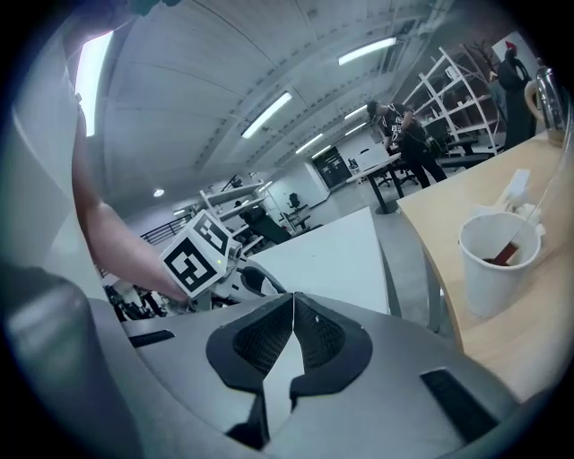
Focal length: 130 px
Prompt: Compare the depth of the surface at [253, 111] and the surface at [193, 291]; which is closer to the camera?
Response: The surface at [193, 291]

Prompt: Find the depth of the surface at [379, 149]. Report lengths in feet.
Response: 4.7 ft

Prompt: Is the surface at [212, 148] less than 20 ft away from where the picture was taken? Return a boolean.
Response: True

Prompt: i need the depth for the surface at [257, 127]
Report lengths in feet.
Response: 7.1 ft

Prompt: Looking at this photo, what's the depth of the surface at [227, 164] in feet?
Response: 11.6 ft

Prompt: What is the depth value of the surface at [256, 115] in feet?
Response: 6.9 ft

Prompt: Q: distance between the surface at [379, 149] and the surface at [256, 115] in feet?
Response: 7.4 ft

